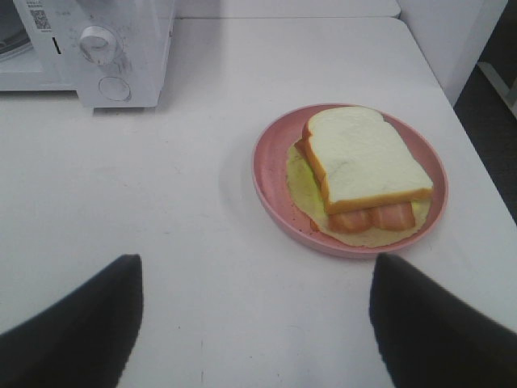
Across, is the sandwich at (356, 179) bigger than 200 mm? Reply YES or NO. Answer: NO
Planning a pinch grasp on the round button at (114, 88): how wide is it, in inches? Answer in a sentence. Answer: The width of the round button at (114, 88) is 1.4 in.
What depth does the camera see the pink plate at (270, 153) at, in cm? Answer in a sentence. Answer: The pink plate at (270, 153) appears at a camera distance of 47.1 cm.
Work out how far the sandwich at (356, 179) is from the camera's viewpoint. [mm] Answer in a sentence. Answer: The sandwich at (356, 179) sits 397 mm from the camera.
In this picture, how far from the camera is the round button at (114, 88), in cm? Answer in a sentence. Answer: From the lens, the round button at (114, 88) is about 48.3 cm away.
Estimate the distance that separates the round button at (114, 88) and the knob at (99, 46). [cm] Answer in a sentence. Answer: A straight line from the round button at (114, 88) to the knob at (99, 46) would be 6.8 cm long.
